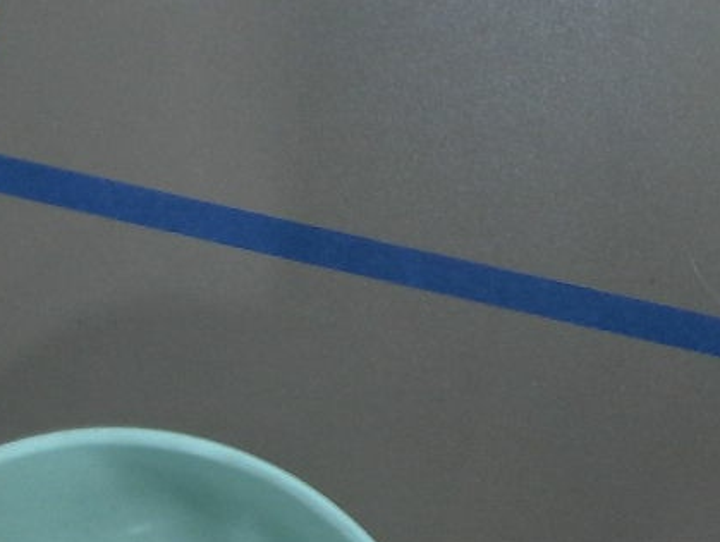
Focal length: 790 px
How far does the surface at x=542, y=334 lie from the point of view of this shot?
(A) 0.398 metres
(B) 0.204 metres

B

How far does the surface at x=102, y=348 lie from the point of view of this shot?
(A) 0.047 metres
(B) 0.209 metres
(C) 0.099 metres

B

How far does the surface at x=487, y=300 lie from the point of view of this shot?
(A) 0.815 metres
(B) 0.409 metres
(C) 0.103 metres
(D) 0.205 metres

D

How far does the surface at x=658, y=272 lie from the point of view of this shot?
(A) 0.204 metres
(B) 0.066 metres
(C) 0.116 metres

A

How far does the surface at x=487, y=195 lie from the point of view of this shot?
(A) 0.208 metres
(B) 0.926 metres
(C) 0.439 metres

A

